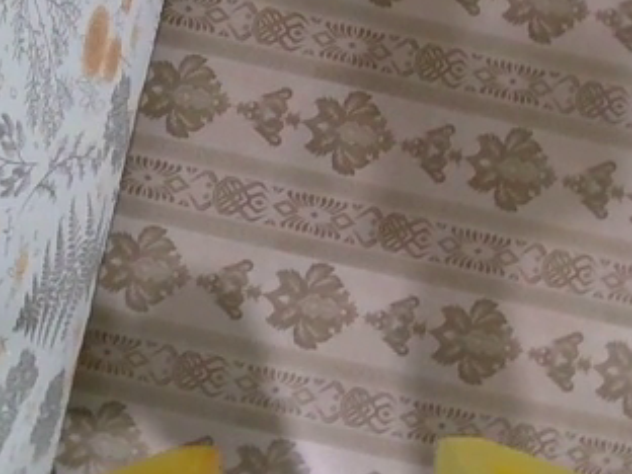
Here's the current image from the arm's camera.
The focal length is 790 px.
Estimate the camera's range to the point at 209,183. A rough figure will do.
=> roughly 25 in
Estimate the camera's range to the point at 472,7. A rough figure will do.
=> roughly 25 in
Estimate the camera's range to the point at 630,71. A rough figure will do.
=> roughly 25 in
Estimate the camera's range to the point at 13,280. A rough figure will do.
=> roughly 16 in
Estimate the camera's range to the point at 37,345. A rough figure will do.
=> roughly 18 in
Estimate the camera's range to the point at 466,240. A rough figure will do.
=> roughly 25 in
